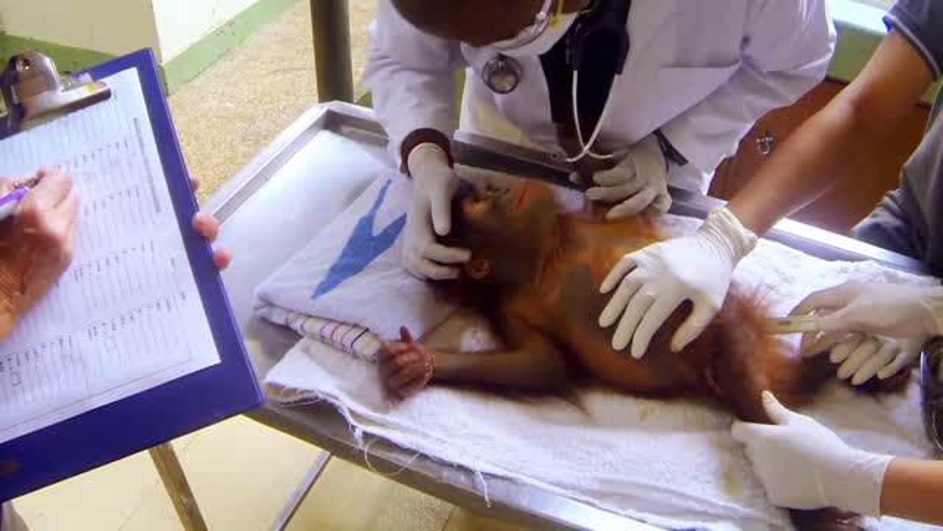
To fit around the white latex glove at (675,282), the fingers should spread 0.12m.
